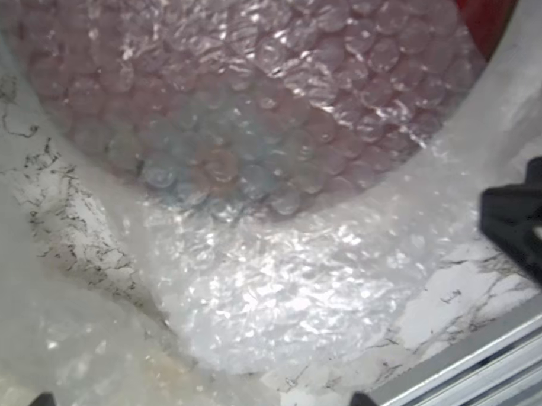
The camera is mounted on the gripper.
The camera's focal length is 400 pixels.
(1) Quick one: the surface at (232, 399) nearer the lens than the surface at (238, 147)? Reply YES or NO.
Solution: NO.
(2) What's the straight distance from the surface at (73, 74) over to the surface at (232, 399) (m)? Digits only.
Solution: 0.144
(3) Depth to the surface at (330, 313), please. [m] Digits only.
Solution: 0.201
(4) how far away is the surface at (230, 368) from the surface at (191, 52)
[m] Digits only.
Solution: 0.137
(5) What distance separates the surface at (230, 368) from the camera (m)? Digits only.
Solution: 0.192
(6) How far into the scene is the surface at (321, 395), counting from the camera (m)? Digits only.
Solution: 0.232
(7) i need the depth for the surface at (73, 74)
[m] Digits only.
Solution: 0.119
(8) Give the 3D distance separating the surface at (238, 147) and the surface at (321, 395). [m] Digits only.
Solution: 0.149
